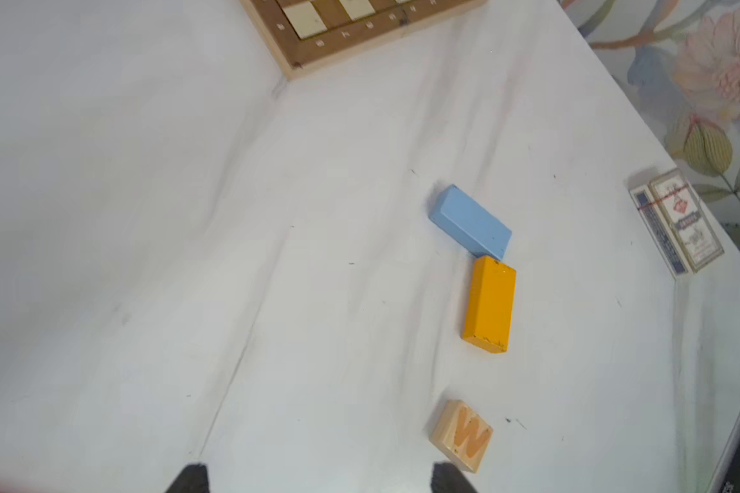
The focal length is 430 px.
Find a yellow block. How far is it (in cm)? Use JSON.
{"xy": [492, 291], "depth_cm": 31.3}
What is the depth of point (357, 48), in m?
0.337
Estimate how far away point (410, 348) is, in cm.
29.5
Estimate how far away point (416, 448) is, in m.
0.276
